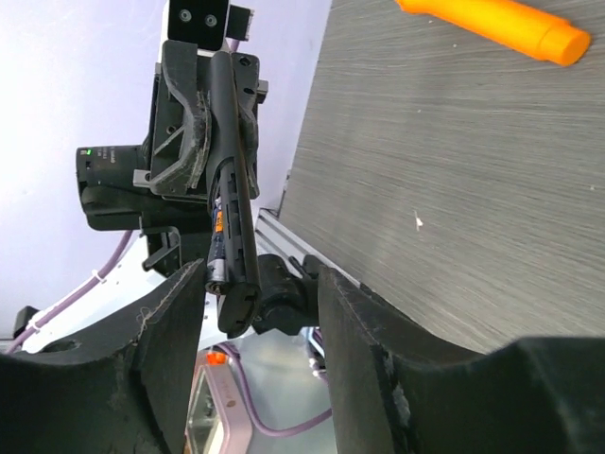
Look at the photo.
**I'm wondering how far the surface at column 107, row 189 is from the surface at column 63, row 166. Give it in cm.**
Estimated: 38.9 cm.

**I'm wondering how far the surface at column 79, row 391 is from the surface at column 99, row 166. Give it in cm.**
Estimated: 29.6 cm.

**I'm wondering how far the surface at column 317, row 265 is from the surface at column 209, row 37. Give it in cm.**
Estimated: 38.0 cm.

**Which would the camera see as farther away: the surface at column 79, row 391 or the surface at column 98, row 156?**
That would be the surface at column 98, row 156.

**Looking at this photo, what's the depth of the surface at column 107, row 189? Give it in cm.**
Its depth is about 30.9 cm.

